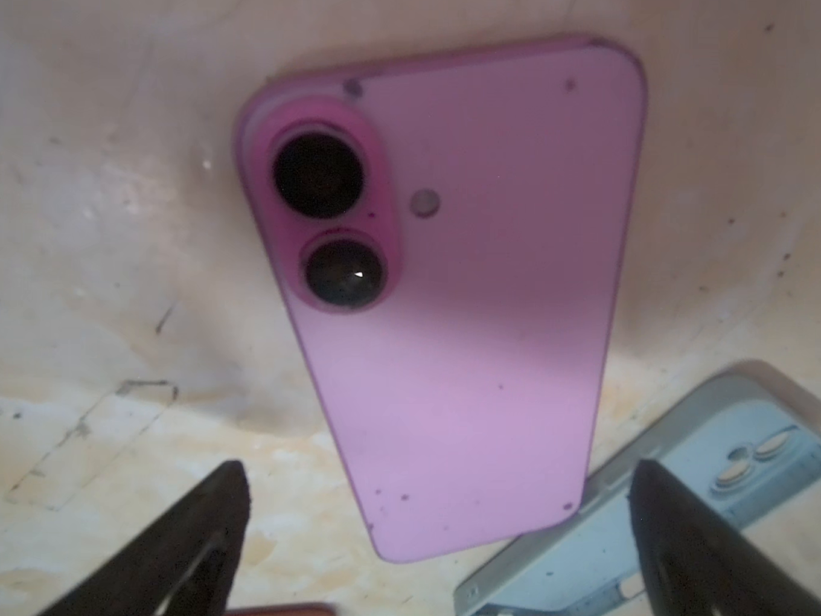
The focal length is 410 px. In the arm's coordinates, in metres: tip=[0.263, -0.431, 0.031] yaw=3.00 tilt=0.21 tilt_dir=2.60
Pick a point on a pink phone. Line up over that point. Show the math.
Pink phone: at (438, 177)
Where the gripper would land: (422, 429)
Gap right in the image ≈ 0.004 m
Gap up in the image ≈ 0.065 m
Image right, in the arm's axes = (cos(yaw), sin(yaw)) = (cos(3.00), sin(3.00)) = (-0.990, 0.141)
Image up, in the arm's axes = (-sin(yaw), cos(yaw)) = (-0.141, -0.990)
Move = gap right × image right + gap up × image up = 0.004 × (-0.990, 0.141) + 0.065 × (-0.141, -0.990) = (-0.013, -0.064) m
Goal = tip + move = (0.263, -0.431) + (-0.013, -0.064) = (0.250, -0.495) m
Distance to move = √((-0.013)² + (-0.064)²) = 0.065 m
Lined up before moving (within 0.02 m)? 0.065 ≥ 0.02, so no
